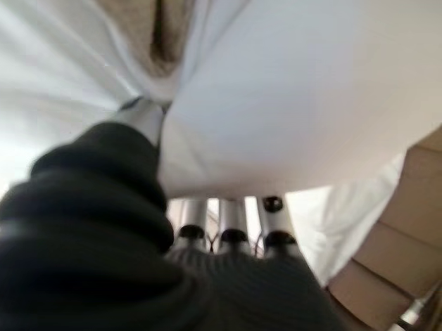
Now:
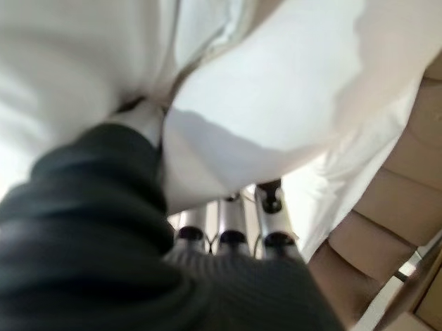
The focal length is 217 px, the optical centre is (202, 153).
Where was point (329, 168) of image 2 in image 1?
[326, 225]
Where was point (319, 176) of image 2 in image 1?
[317, 232]
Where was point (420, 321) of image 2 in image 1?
out of view
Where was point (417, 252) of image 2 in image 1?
[415, 303]
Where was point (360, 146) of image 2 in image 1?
[354, 205]
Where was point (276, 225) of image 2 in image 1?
on the gripper
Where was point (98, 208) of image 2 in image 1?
on the gripper
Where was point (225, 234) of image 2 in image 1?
on the gripper
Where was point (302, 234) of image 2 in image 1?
hidden
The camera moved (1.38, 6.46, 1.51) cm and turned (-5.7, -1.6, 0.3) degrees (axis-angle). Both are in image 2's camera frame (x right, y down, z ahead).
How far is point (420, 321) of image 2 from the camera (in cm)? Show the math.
In image 1: out of view, so can't triangulate
Depth by eye ≈ 44.2 cm
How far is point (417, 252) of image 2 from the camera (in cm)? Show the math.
In image 1: (415, 303)
Lens distortion: too large to triangulate
Depth by eye ≈ 52.6 cm
